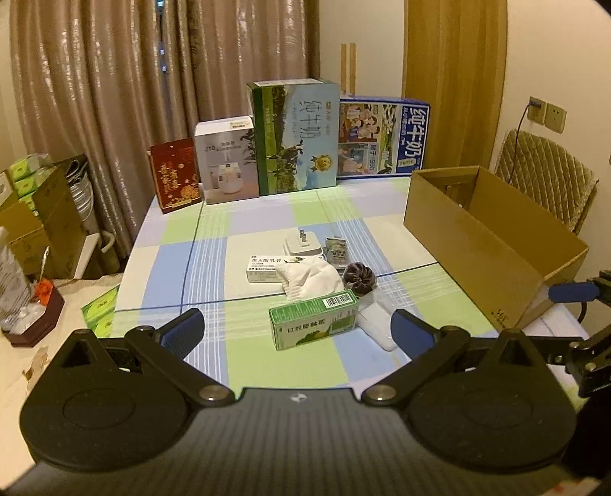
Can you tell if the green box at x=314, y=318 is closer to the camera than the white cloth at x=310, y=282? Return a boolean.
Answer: True
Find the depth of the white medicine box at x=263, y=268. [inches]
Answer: 17.8 inches
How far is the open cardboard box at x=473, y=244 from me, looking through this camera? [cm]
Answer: 38.5 centimetres
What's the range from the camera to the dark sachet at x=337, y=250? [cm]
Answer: 49.2 centimetres
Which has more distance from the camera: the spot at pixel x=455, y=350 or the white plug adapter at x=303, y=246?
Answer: The white plug adapter at x=303, y=246
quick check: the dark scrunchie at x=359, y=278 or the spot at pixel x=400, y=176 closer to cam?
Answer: The dark scrunchie at x=359, y=278
